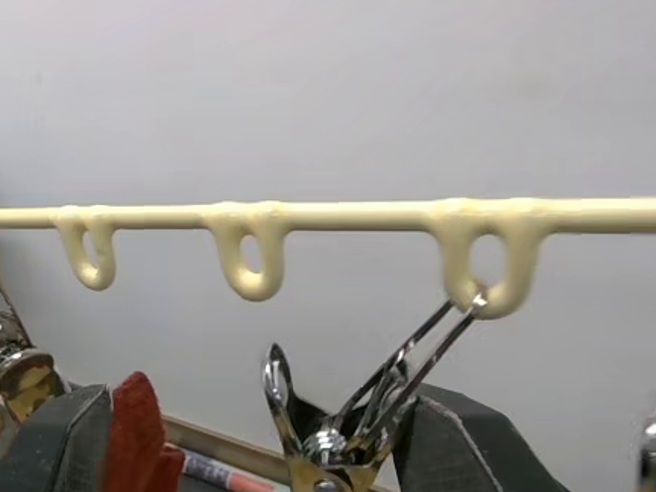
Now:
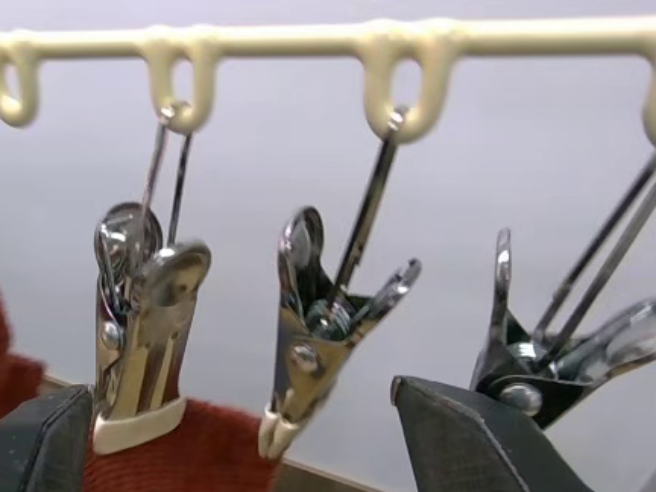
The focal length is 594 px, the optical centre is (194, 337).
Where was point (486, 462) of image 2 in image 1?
on the gripper
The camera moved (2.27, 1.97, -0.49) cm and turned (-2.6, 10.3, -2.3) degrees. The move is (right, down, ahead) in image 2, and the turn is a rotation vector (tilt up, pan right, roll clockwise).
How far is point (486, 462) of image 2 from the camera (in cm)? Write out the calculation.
Same point in image 1: it moves with the camera, so can't triangulate
Estimated depth ≈ 7.5 cm
